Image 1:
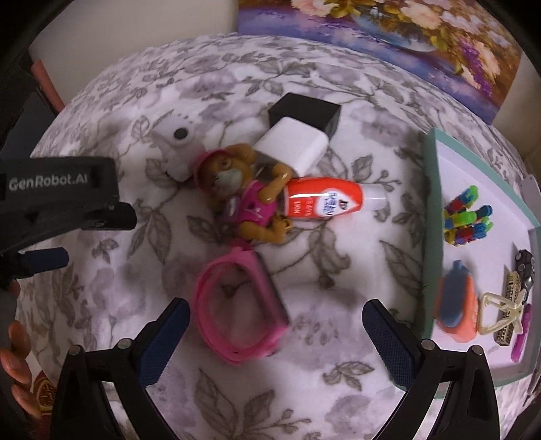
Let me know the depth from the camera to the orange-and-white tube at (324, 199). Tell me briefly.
I'd estimate 121 mm.
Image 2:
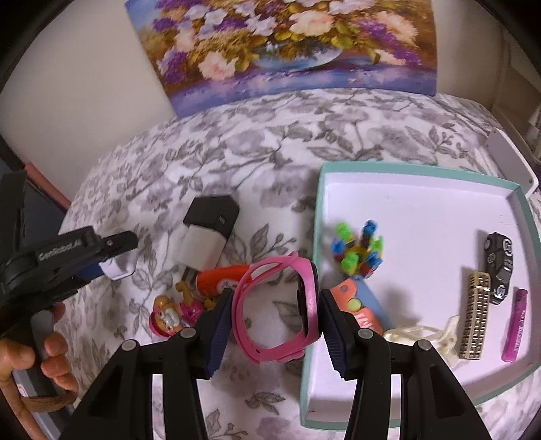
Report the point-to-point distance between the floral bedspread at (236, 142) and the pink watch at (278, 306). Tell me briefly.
I get 229 mm.
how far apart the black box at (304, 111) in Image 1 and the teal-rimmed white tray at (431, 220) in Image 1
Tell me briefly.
They're about 128 mm apart.
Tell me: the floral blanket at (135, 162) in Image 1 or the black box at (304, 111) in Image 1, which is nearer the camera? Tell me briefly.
The black box is closest.
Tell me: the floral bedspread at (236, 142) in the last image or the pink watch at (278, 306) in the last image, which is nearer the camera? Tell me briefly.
The pink watch is closer.
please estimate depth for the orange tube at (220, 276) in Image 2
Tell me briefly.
175 mm or so.
